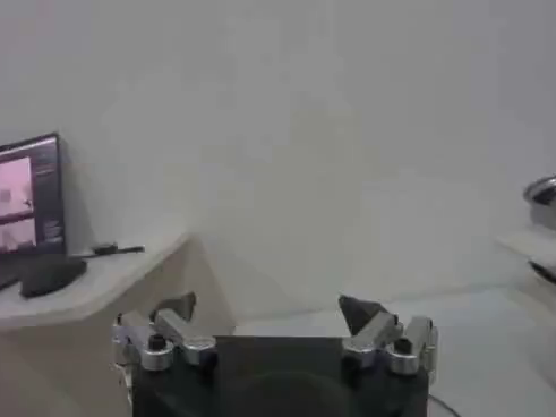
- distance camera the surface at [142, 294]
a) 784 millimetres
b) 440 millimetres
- a) 784 millimetres
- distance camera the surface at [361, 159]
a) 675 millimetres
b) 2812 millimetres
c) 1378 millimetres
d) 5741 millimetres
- a) 675 millimetres
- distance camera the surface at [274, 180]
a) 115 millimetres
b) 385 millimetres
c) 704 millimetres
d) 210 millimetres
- c) 704 millimetres
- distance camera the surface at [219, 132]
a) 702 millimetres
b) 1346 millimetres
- a) 702 millimetres
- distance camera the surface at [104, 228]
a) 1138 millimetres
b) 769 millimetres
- b) 769 millimetres
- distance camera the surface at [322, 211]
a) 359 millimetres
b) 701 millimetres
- b) 701 millimetres
